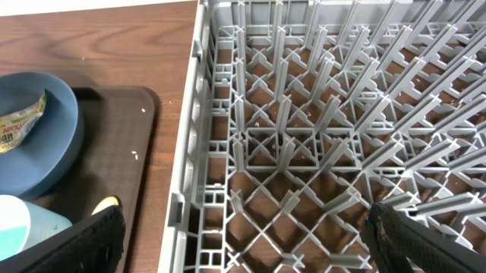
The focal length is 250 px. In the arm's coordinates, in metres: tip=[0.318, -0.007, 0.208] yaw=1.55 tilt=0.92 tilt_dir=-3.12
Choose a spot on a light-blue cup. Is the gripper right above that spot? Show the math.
Light-blue cup: at (31, 223)
Spot straight below the gripper: (250, 252)
Error right in the picture ≈ -0.204 m
Error up in the picture ≈ 0.019 m
Picture right, in the arm's axes = (cos(yaw), sin(yaw)) = (cos(1.55), sin(1.55)) = (0.021, 1.000)
Picture up, in the arm's axes = (-sin(yaw), cos(yaw)) = (-1.000, 0.021)
Move = error right × picture right + error up × picture up = -0.204 × (0.021, 1.000) + 0.019 × (-1.000, 0.021) = (-0.023, -0.204) m
Target = tip + move = (0.318, -0.007) + (-0.023, -0.204) = (0.295, -0.211) m
Distance to move = √((-0.023)² + (-0.204)²) = 0.205 m
Lined up (within 0.02 m)? 0.205 ≥ 0.02, so no
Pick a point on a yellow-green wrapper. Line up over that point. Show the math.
Yellow-green wrapper: at (17, 122)
Spot straight below the gripper: (250, 252)
Error right in the picture ≈ -0.332 m
Error up in the picture ≈ 0.164 m
Picture right, in the arm's axes = (cos(yaw), sin(yaw)) = (cos(1.55), sin(1.55)) = (0.021, 1.000)
Picture up, in the arm's axes = (-sin(yaw), cos(yaw)) = (-1.000, 0.021)
Move = error right × picture right + error up × picture up = -0.332 × (0.021, 1.000) + 0.164 × (-1.000, 0.021) = (-0.171, -0.329) m
Target = tip + move = (0.318, -0.007) + (-0.171, -0.329) = (0.147, -0.336) m
Distance to move = √((-0.171)² + (-0.329)²) = 0.371 m
Lined up to begin with (within 0.02 m)? 0.371 ≥ 0.02, so no
